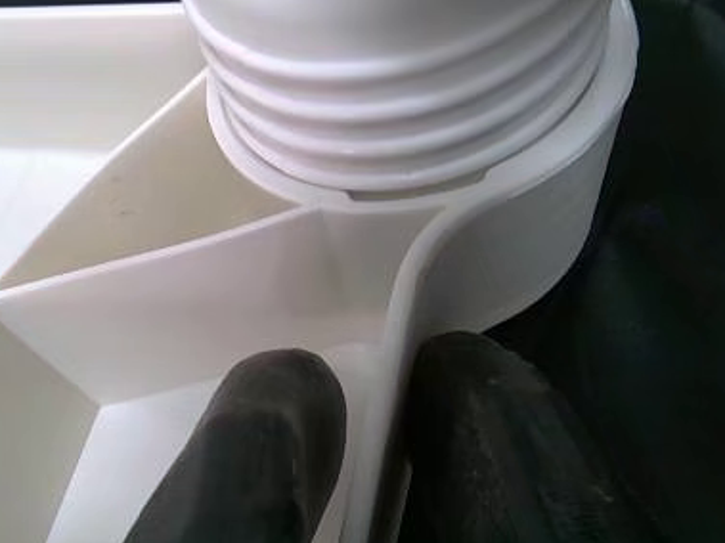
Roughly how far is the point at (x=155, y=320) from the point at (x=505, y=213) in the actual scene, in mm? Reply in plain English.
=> Between the point at (x=155, y=320) and the point at (x=505, y=213), the distance is 59 mm.
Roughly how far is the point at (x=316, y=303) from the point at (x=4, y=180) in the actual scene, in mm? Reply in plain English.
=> Between the point at (x=316, y=303) and the point at (x=4, y=180), the distance is 108 mm.
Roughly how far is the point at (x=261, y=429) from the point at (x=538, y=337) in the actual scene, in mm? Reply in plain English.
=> Between the point at (x=261, y=429) and the point at (x=538, y=337), the distance is 78 mm.
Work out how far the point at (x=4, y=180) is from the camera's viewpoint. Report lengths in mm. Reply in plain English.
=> The estimated depth of the point at (x=4, y=180) from the camera is 186 mm.
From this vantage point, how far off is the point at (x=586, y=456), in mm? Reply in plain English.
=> The scene depth at the point at (x=586, y=456) is 68 mm.
